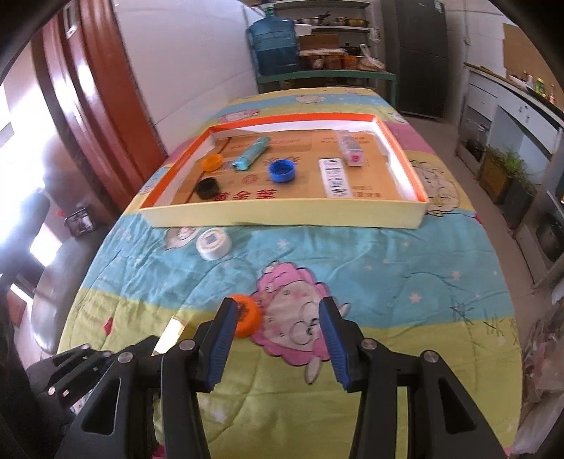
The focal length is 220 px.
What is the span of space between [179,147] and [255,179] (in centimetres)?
29.2

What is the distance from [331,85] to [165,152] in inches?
71.12

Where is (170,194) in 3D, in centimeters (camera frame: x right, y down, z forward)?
(-15.0, -7.2, 26.3)

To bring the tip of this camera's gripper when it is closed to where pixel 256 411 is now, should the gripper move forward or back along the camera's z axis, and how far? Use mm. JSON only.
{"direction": "back", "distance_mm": 20}

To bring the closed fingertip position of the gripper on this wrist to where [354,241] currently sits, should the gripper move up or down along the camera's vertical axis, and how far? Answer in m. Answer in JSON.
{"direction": "up", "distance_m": 0.041}

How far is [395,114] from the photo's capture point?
37.1 centimetres

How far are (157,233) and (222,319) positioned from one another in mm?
181

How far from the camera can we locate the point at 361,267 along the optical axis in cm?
16.2

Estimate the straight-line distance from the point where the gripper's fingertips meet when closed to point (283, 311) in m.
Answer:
0.025

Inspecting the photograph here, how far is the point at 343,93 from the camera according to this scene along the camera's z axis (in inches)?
20.38

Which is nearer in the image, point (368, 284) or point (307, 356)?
point (307, 356)

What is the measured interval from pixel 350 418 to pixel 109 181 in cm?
52.8

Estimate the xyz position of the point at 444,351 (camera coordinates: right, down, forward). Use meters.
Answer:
(0.118, 0.075, 0.107)

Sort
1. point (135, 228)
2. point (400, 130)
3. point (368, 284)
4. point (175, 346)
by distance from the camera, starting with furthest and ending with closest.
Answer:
point (400, 130), point (135, 228), point (368, 284), point (175, 346)

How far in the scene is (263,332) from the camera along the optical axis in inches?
5.67

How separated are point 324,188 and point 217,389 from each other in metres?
0.214

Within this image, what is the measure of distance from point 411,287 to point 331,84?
204.6 centimetres

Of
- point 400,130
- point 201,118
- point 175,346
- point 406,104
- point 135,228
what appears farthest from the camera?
point 406,104

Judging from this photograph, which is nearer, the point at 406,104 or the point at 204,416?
the point at 204,416

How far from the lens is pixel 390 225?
0.589ft

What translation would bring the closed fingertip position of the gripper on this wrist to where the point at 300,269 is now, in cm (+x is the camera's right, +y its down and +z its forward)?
(1.5, -1.9, 4.1)

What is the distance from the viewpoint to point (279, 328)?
0.473 ft

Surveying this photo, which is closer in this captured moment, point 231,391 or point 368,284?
point 231,391

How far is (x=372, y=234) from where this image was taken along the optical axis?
180 millimetres

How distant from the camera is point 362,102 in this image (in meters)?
0.436

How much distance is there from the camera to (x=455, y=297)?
0.128m

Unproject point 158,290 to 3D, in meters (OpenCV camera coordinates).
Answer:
(-0.115, 0.041, 0.179)
